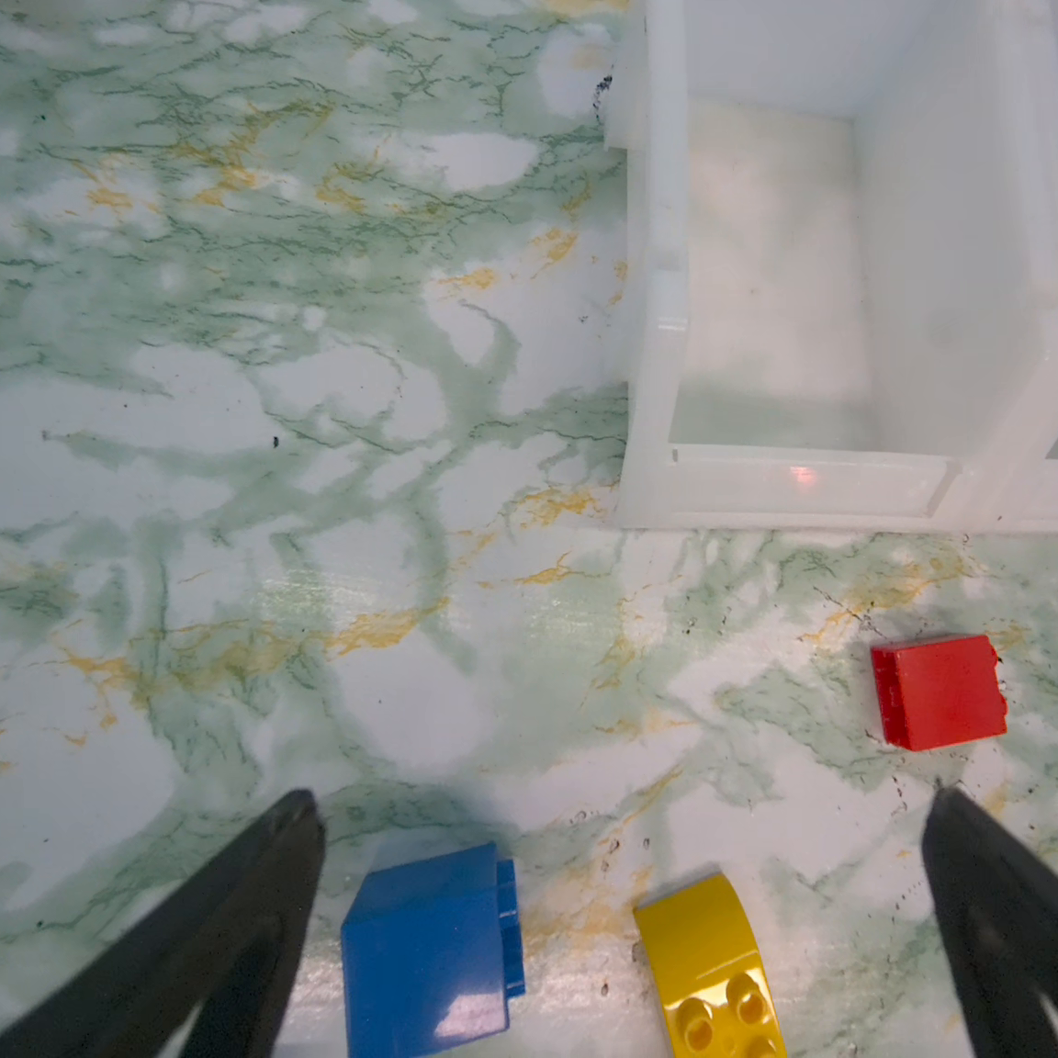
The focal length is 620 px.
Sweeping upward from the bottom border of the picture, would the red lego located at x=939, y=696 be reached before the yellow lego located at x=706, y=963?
No
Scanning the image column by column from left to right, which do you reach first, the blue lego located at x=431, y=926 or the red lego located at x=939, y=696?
The blue lego
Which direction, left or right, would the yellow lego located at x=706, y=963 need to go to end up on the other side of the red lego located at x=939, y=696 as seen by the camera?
Right
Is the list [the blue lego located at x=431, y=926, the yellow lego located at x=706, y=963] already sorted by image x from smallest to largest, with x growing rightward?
Yes
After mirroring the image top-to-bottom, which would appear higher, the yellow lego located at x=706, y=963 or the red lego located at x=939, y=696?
The yellow lego
